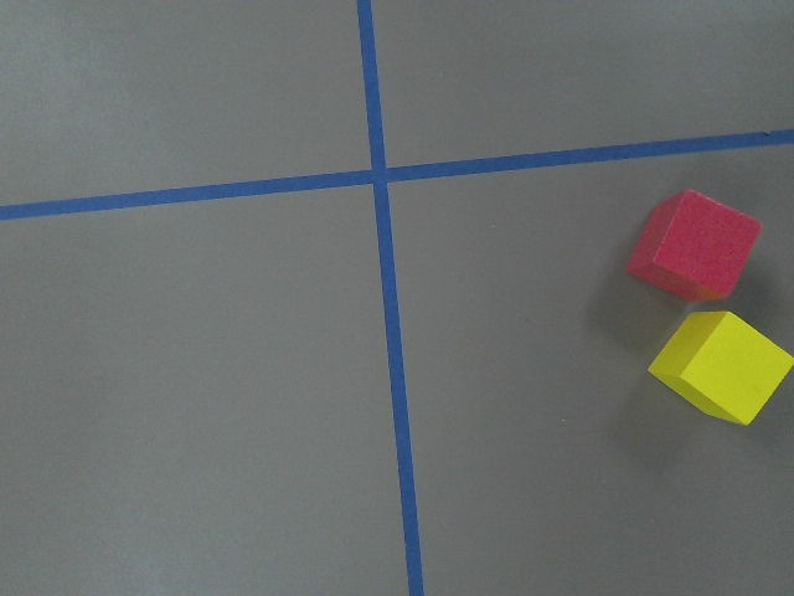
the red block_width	0.064 m
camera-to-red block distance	0.341 m
